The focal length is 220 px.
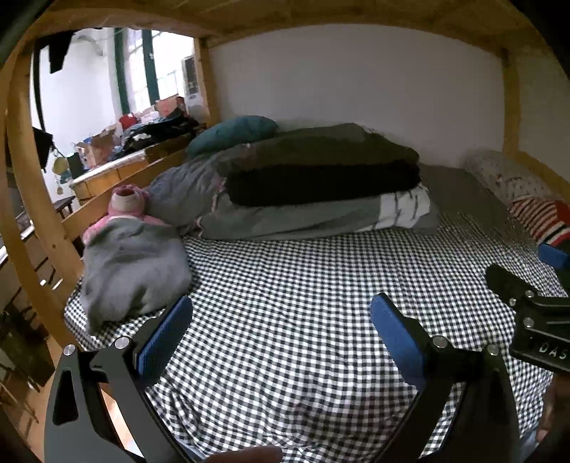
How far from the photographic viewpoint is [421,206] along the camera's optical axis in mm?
592

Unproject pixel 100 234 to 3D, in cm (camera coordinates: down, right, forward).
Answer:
(-1.0, -54.1, 48.6)

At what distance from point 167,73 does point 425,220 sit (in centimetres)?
225.5

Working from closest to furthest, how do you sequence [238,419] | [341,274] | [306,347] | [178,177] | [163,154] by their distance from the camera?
[238,419]
[306,347]
[341,274]
[178,177]
[163,154]

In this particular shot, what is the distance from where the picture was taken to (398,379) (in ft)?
0.833

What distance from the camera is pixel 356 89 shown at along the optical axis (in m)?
1.035

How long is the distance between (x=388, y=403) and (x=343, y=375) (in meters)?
0.089

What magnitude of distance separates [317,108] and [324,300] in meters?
1.202

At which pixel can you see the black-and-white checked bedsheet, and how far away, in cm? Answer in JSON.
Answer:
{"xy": [303, 285], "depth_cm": 45.8}

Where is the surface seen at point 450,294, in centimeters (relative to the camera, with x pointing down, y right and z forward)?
(12.1, 36.3, 36.1)

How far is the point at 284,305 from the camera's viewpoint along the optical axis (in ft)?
1.374

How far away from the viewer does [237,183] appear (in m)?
0.663

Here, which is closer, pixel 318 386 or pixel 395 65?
pixel 318 386

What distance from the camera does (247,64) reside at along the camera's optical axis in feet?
3.574

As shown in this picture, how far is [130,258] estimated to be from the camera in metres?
0.445

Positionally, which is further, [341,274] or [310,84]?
[310,84]

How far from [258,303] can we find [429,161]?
53.58 inches

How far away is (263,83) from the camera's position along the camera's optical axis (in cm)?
115.4
